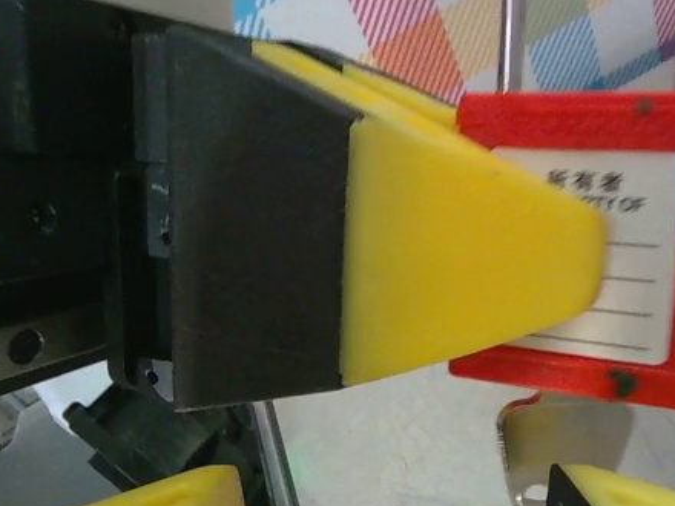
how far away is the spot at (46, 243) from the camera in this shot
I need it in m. 0.099 metres.
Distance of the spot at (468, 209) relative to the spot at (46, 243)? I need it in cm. Roughly 6.7 centimetres.
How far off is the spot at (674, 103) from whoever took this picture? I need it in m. Roughly 0.078 metres from the viewpoint.
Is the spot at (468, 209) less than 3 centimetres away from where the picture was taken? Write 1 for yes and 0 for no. 0
